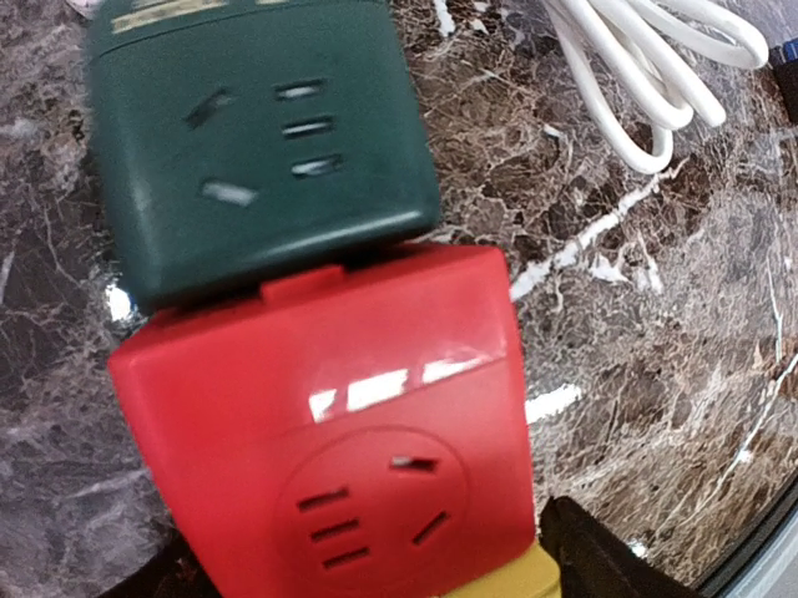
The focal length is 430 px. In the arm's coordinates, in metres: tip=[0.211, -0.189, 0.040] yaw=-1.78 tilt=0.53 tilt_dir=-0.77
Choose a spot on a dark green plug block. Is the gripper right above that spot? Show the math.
Dark green plug block: at (262, 148)
Where the gripper would land: (398, 527)
Offset right in the picture ≈ -0.028 m
Offset up in the picture ≈ 0.076 m
Picture right, in the arm's axes = (cos(yaw), sin(yaw)) = (cos(-1.78), sin(-1.78)) = (-0.208, -0.978)
Picture up, in the arm's axes = (-sin(yaw), cos(yaw)) = (0.978, -0.208)
Move = offset right × picture right + offset up × picture up = -0.028 × (-0.208, -0.978) + 0.076 × (0.978, -0.208) = (0.080, 0.012) m
Target = tip + move = (0.211, -0.189) + (0.080, 0.012) = (0.291, -0.177) m
Distance to move = √(0.080² + 0.012²) = 0.081 m
Lined up (within 0.02 m)? 0.081 ≥ 0.02, so no
